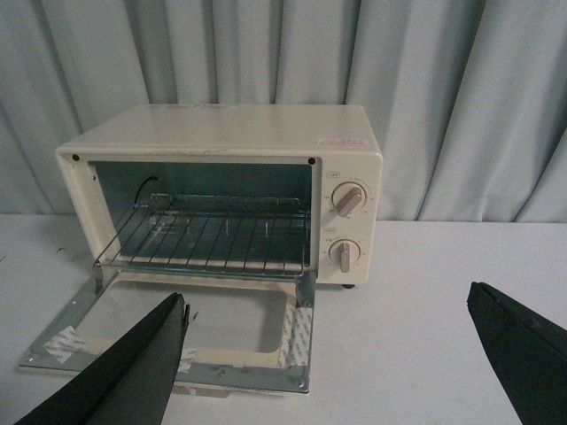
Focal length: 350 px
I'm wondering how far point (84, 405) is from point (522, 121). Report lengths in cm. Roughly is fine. 62 cm.
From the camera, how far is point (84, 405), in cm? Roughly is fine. 6 cm.
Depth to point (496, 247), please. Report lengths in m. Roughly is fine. 0.56 m.
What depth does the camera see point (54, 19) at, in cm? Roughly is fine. 47 cm.
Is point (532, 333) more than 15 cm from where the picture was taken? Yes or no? No.
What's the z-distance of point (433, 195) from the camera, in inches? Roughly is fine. 23 in.
